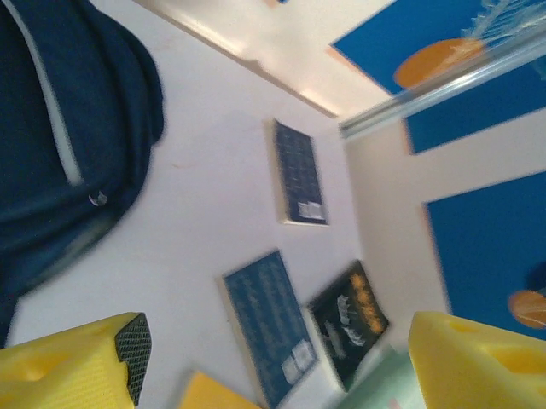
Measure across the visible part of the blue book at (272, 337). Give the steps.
Real size ≈ 17.9 cm
Opposite edges: (247, 265), (291, 389)
Size in the image = sqrt((291 - 247)^2 + (389 - 265)^2) = 132 px
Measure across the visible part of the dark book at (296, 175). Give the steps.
Real size ≈ 18.3 cm
Opposite edges: (289, 127), (303, 223)
Size in the image = sqrt((303 - 289)^2 + (223 - 127)^2) = 97 px
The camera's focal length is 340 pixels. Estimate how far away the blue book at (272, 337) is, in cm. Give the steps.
Depth = focal length * real size / size in the image = 340 * 17.9 / 132 = 46.1 cm
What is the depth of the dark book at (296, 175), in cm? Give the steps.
Depth = focal length * real size / size in the image = 340 * 18.3 / 97 = 64.1 cm
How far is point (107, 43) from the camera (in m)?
0.318
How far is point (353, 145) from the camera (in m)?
0.855
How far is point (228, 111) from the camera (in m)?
0.532
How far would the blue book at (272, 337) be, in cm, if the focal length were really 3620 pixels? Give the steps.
Depth = focal length * real size / size in the image = 3620 * 17.9 / 132 = 490.9 cm
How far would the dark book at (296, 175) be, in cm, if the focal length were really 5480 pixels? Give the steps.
Depth = focal length * real size / size in the image = 5480 * 18.3 / 97 = 1033.9 cm
